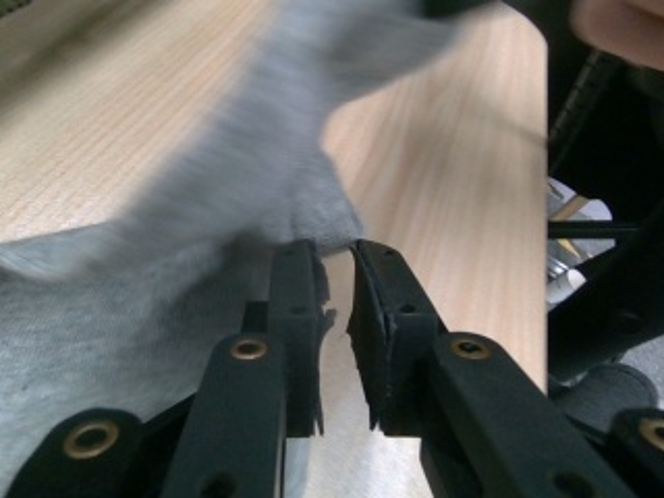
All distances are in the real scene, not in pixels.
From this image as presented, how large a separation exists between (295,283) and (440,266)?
0.286ft

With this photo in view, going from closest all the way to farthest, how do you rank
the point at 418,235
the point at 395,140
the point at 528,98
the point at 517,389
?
the point at 517,389, the point at 418,235, the point at 395,140, the point at 528,98

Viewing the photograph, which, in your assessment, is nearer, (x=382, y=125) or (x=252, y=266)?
(x=252, y=266)

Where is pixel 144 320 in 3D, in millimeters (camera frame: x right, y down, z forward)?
(-38, 14, 88)

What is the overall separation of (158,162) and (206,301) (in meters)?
0.049

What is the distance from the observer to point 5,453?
0.067 m

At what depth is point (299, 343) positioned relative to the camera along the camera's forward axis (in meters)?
0.072

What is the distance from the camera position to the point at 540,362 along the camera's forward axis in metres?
0.158

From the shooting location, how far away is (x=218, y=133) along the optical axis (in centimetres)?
11.8

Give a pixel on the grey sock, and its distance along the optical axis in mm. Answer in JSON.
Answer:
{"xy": [164, 301], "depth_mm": 91}

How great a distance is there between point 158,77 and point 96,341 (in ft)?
0.298

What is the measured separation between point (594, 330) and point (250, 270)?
1.170 feet

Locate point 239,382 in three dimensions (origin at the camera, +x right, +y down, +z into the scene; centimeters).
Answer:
(-1.3, 1.8, 6.0)

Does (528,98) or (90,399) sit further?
(528,98)

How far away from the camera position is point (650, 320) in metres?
0.352

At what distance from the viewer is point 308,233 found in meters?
0.110

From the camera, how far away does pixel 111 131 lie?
12.0cm

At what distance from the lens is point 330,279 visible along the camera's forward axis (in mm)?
112
